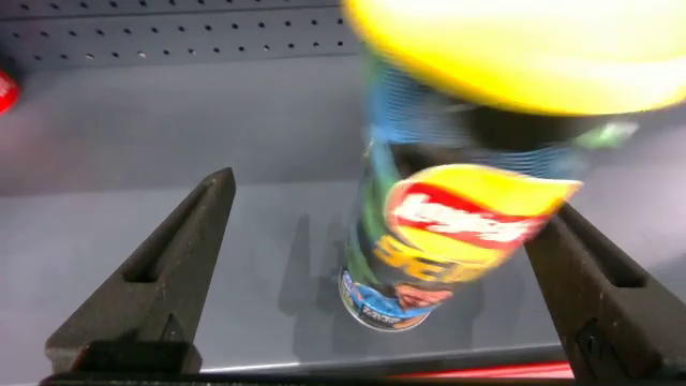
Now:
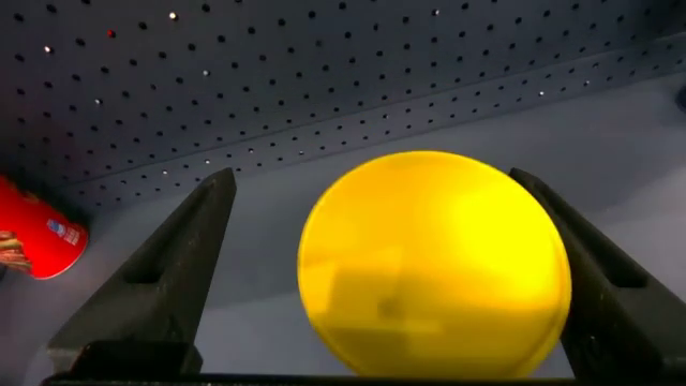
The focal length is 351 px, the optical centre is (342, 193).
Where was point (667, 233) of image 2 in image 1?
[649, 182]
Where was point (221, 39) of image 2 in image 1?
out of view
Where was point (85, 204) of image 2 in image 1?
[19, 55]
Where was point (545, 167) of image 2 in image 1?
hidden
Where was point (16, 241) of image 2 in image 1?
out of view
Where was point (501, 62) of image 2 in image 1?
out of view
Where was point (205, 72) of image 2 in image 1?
out of view
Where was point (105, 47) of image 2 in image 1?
out of view
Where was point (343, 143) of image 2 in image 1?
[338, 44]
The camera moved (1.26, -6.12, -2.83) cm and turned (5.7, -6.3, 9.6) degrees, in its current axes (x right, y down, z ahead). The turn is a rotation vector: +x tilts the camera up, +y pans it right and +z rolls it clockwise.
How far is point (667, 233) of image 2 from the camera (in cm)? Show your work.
Same point in image 1: (649, 182)
Lens distortion: small
Without the rotation = (649, 182) rotated by (-5.7, 6.3, -9.6) degrees = (718, 158)
Shift in y = 158 - 233 = -75 px
Pixels from centre = 158 - 193 = -35 px
Depth = (focal length × move down - pixels from centre × move ahead) / shift = (351 × (-6.12) - (-35) × (-2.83)) / (-75) = (-2148.12 - 99.05) / (-75) = -2247.17 / (-75) = 30.0 cm
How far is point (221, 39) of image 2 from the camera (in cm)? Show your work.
Same point in image 1: out of view, so can't triangulate
Depth by eye ≈ 30.4 cm
